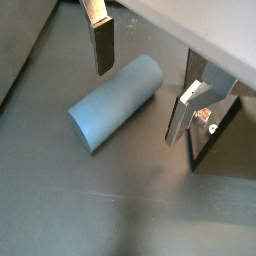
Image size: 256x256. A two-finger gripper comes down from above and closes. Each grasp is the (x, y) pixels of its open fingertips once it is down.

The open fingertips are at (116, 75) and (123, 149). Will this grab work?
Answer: Yes

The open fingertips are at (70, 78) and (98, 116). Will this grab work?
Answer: No

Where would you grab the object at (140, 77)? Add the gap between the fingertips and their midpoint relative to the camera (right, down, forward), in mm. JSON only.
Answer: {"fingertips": [[94, 86], [138, 141]], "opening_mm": 74, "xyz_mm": [-11, -14, 171]}

